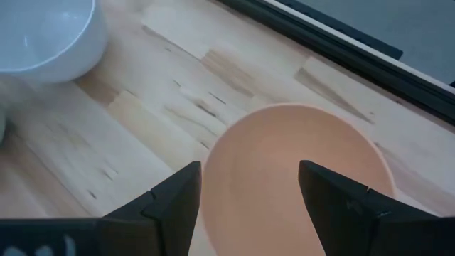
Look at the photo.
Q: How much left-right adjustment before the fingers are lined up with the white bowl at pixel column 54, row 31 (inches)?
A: It comes to 10.6 in to the left.
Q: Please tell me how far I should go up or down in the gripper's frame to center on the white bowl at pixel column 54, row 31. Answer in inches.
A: You'd move 2.9 in up.
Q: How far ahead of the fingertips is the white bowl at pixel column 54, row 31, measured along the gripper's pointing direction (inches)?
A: 10.7 in along the approach axis.
